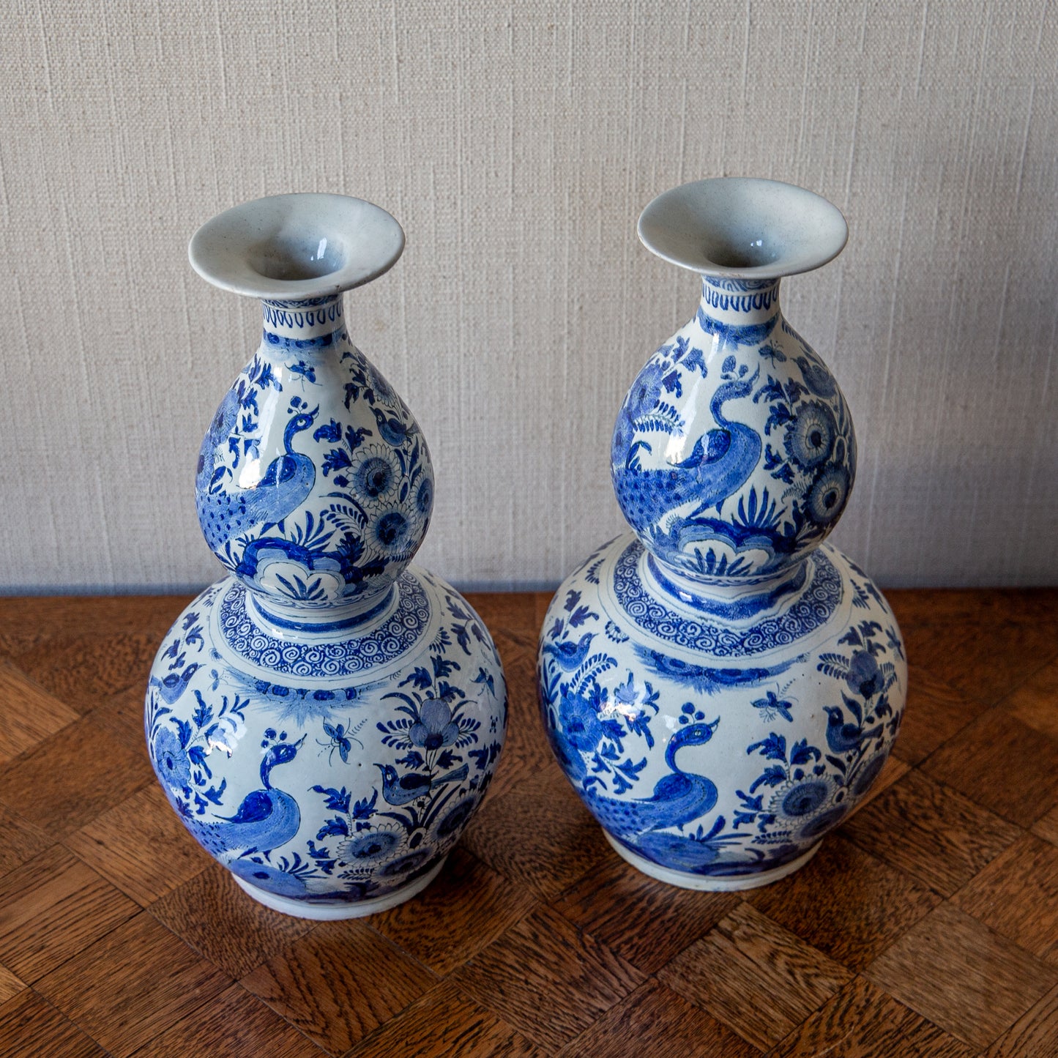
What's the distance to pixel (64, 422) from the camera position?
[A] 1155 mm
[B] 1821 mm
A
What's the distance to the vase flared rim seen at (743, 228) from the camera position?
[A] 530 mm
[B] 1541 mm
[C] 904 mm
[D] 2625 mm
C
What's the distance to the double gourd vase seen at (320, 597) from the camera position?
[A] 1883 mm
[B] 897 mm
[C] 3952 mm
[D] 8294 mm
B
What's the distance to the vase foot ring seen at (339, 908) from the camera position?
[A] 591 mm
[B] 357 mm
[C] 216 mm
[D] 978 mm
D
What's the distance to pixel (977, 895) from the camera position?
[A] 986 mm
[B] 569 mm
A
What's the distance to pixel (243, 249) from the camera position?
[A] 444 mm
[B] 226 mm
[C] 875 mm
C
